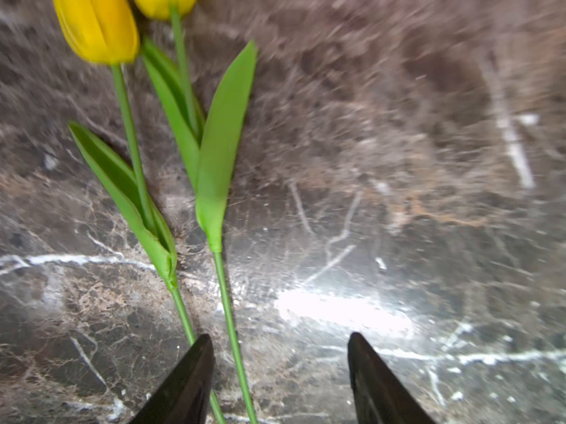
> What depth does the camera see the tulip at (x=98, y=24) at? Answer in mm. Answer in a sentence.
That's 110 mm.
> What depth does the camera see the green leaf at (x=221, y=133) at? Answer in mm. Answer in a sentence.
That's 134 mm.
> Move the end effector until it points at the green leaf at (x=221, y=133) — how far in each direction, sideways and vertical? Answer in mm. Answer in a sentence.
Go 32 mm left and 62 mm up.
